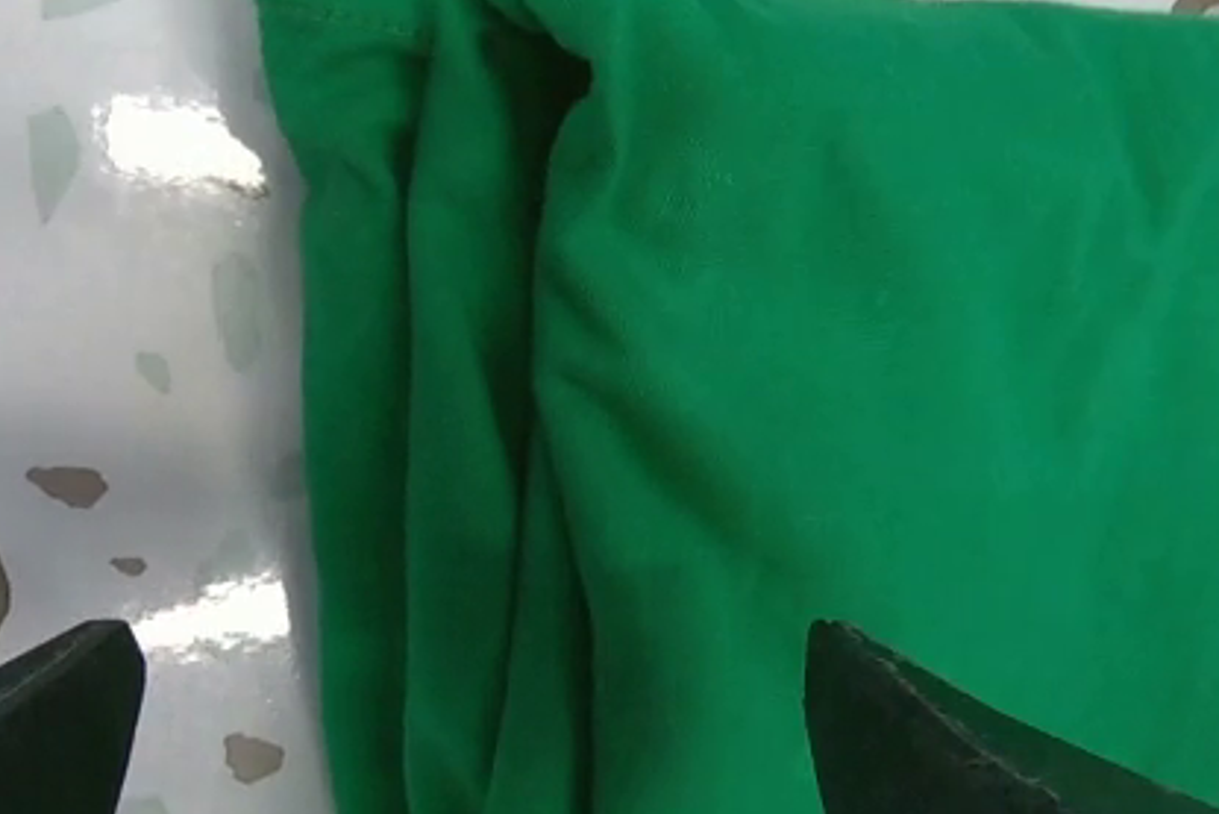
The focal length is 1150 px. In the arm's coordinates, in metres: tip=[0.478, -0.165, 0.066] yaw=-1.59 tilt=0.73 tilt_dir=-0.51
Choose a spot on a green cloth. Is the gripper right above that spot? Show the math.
Green cloth: pixel (756, 295)
Going straight down, the gripper lands at: (419, 595)
Offset right in the image ≈ 0.043 m
Offset up in the image ≈ 0.044 m
Image right, in the arm's axes = (cos(yaw), sin(yaw)) = (cos(-1.59), sin(-1.59)) = (-0.019, -1.000)
Image up, in the arm's axes = (-sin(yaw), cos(yaw)) = (1.000, -0.019)
Move = offset right × image right + offset up × image up = 0.043 × (-0.019, -1.000) + 0.044 × (1.000, -0.019) = (0.043, -0.044) m
Goal = tip + move = (0.478, -0.165) + (0.043, -0.044) = (0.521, -0.209) m
Distance to move = √(0.043² + (-0.044)²) = 0.062 m
Lined up (within 0.02 m)? 0.062 ≥ 0.02, so no
